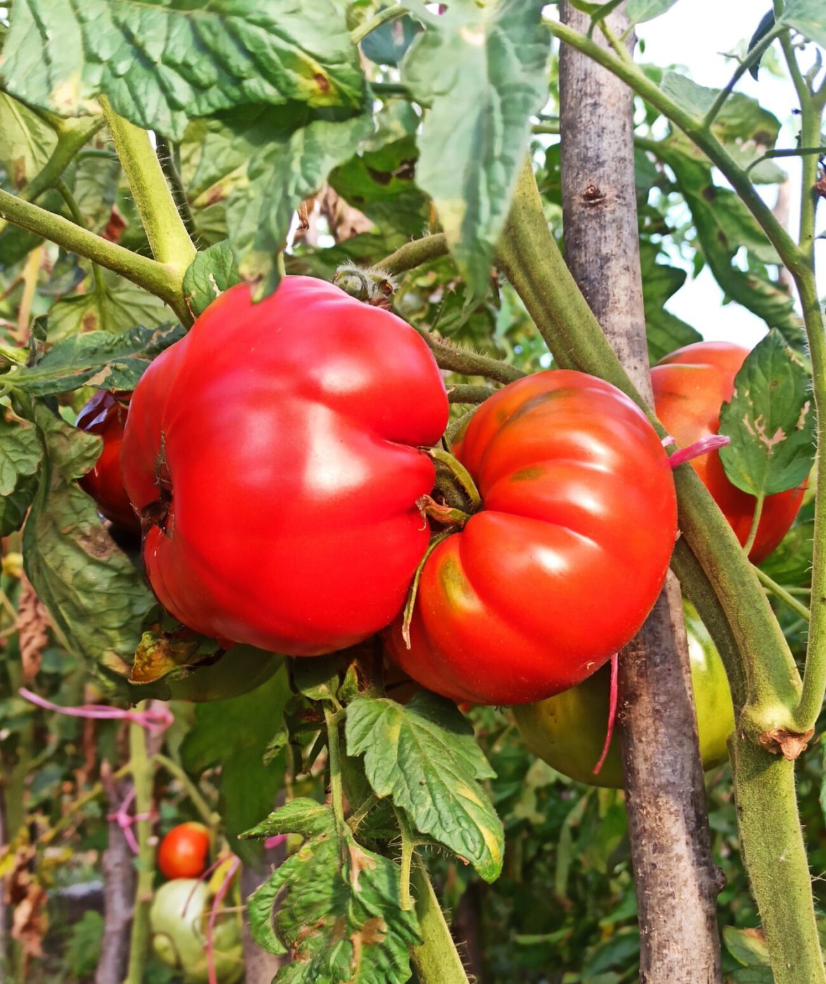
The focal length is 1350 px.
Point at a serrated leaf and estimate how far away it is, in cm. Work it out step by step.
Location: (82, 557)
Endpoints: (39, 403), (121, 689)
Apparent size = √((121 - 39)² + (689 - 403)²) = 298 px
True size ≈ 9.1 cm
Depth = focal length · true size / apparent size = 1350 · 9.1 / 298 = 41.2 cm
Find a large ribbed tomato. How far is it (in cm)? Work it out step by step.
Location: (284, 469)
Endpoints: (261, 646), (314, 280)
Apparent size = √((314 - 261)² + (646 - 280)²) = 370 px
True size ≈ 9.7 cm
Depth = focal length · true size / apparent size = 1350 · 9.7 / 370 = 35.4 cm
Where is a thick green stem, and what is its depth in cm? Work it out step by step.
Location: (695, 504)
Endpoints: (514, 196), (793, 724)
Apparent size = √((793 - 514)² + (724 - 196)²) = 597 px
True size ≈ 17.1 cm
Depth = focal length · true size / apparent size = 1350 · 17.1 / 597 = 38.7 cm
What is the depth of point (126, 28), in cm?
31.4
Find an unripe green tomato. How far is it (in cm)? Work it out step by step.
Location: (589, 716)
Endpoints: (527, 746), (727, 687)
Apparent size = √((727 - 527)² + (746 - 687)²) = 209 px
True size ≈ 6.8 cm
Depth = focal length · true size / apparent size = 1350 · 6.8 / 209 = 43.9 cm
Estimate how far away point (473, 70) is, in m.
0.280
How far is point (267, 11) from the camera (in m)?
0.305
